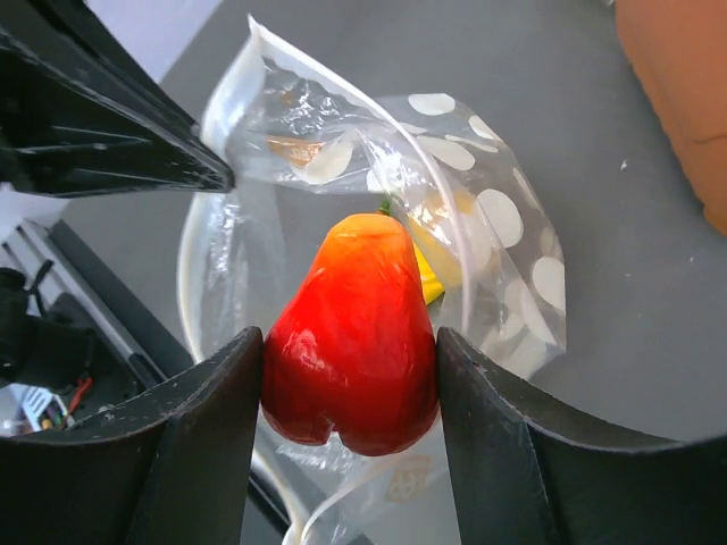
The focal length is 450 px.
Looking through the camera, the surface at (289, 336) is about 132 mm away.
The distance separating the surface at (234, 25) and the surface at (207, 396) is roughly 632 mm.
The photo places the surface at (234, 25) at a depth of 588 mm.
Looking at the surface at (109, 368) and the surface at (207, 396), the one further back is the surface at (109, 368).
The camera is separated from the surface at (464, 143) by 243 mm.
